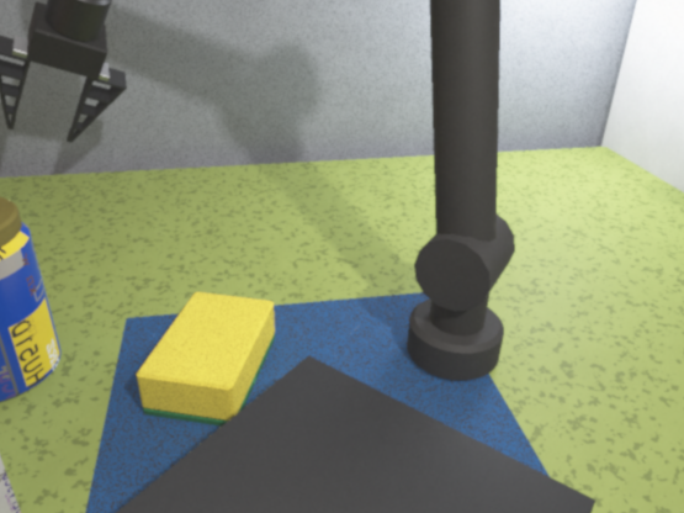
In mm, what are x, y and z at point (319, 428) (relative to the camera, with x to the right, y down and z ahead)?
(-12, 97, 339)

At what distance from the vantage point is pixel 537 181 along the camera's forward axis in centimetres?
82.3

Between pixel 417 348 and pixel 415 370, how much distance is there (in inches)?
0.79

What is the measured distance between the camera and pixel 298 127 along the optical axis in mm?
874

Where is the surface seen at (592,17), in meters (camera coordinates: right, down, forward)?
(0.373, -0.355, 0.882)

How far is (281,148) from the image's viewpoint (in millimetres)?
885

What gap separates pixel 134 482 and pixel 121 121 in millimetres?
573

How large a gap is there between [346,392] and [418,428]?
0.049 metres

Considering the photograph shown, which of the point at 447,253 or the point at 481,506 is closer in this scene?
the point at 481,506

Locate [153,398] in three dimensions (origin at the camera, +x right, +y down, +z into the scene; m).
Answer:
(-0.131, 0.099, 0.420)

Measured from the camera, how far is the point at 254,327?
460 mm

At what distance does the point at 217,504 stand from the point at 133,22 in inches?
25.94

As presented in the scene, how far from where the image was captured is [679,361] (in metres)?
0.495

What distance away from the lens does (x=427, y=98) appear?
2.926 ft

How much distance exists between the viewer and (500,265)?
0.434m

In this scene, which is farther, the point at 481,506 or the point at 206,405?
the point at 206,405

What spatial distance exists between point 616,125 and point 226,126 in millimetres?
600

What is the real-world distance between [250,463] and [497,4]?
0.988 ft

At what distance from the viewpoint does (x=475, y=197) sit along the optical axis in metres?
0.407

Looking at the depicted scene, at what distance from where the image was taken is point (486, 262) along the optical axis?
41.3 centimetres
